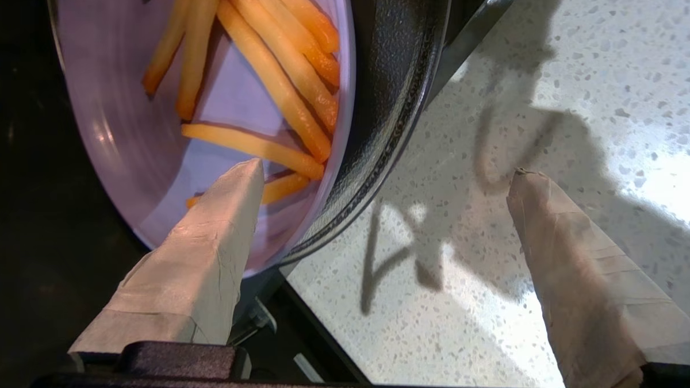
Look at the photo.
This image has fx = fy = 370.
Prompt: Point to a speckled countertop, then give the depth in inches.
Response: (x=615, y=75), 6 inches

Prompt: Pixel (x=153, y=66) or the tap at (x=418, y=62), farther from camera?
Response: I don't see the tap anywhere in the frame.

